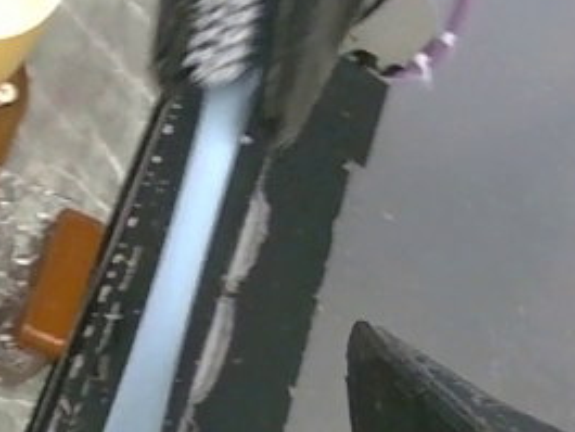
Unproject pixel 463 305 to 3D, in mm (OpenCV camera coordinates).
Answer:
(101, 53, 578)

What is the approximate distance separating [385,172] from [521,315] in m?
0.121

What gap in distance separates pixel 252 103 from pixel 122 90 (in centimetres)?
39.3

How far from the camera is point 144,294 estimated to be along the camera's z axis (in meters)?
0.475

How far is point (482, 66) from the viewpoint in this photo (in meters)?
0.658

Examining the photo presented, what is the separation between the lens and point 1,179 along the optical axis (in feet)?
1.202

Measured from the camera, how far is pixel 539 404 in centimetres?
58.0

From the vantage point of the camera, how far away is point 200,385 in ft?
1.542

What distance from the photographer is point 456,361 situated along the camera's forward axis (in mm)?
560

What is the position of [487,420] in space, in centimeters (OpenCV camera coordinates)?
(2.1, 2.2, 10.5)

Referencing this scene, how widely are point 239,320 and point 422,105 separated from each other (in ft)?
0.677

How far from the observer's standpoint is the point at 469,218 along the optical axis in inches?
23.79

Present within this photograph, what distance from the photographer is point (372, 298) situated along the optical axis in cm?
54.5

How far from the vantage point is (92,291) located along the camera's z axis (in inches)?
18.18

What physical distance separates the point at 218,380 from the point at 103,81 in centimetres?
17.4

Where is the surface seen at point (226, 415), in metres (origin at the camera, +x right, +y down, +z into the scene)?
(-0.032, 0.100, 0.471)
